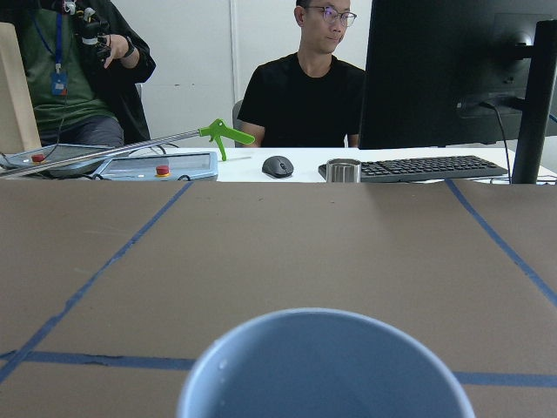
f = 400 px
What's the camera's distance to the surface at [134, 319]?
About 31.7 centimetres
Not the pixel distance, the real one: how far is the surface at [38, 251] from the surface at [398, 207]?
About 42.8 centimetres
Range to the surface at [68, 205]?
About 56.0 centimetres
